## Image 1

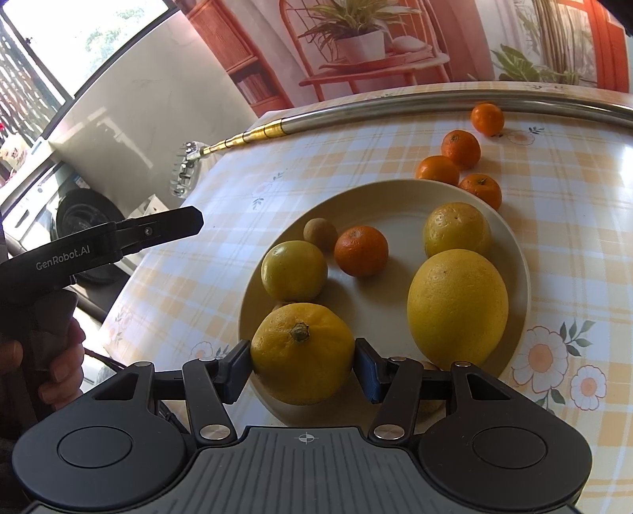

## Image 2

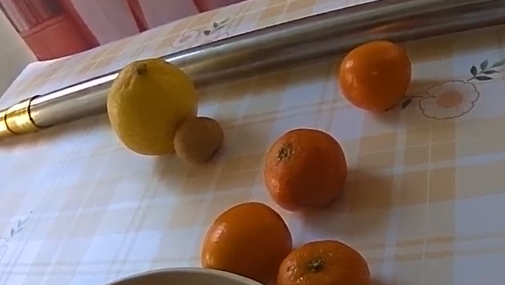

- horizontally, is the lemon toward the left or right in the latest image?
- left
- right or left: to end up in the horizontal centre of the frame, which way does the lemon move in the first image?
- left
